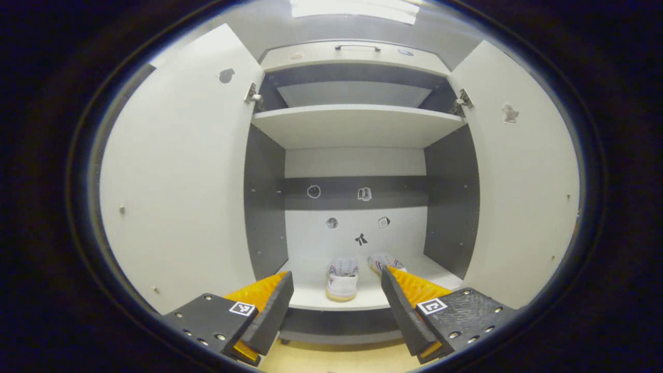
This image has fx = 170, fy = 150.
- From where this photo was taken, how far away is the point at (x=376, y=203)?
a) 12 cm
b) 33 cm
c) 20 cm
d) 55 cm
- d)
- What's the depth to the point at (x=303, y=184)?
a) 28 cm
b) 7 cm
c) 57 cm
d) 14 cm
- c)
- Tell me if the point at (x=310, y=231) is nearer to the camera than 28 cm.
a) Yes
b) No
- b)
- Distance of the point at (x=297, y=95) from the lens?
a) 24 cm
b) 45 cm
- b)
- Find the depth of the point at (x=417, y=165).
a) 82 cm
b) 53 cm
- b)
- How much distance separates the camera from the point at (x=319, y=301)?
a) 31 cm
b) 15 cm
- a)
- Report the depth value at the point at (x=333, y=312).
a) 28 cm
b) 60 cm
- a)
